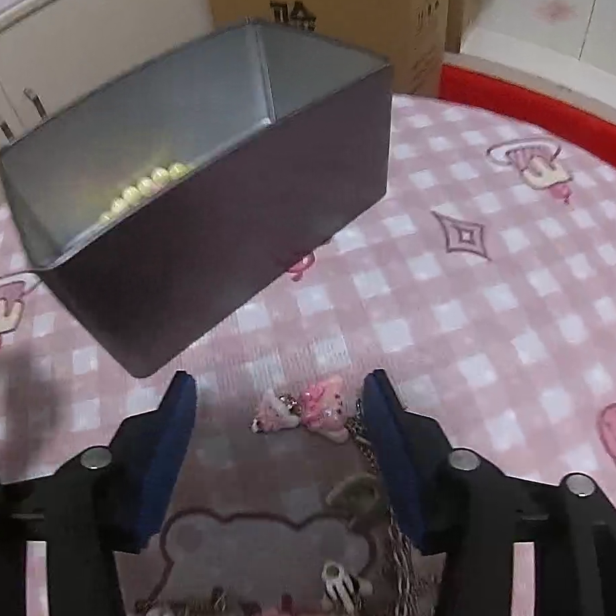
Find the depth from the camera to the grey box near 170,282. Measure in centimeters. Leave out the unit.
12.9

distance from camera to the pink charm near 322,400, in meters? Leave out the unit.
0.135

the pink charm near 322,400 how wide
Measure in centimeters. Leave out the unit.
1.5

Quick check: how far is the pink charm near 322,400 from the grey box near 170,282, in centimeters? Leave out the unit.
6.3

